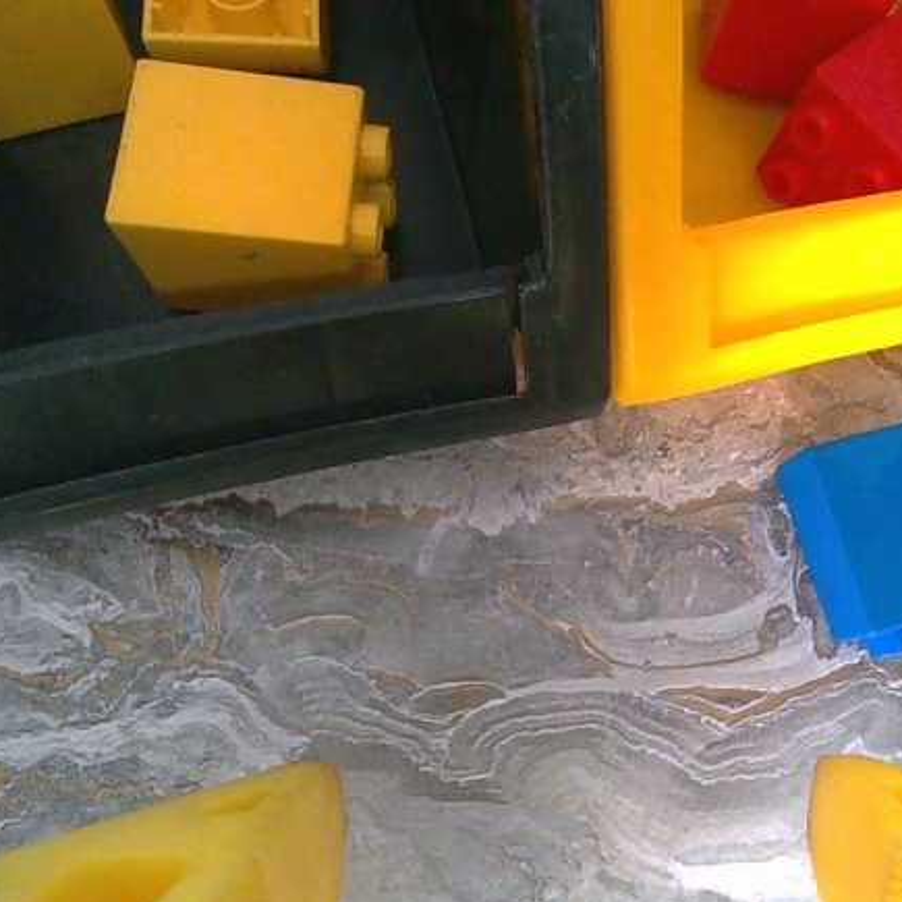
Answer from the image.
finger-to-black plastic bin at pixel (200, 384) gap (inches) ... 3.2
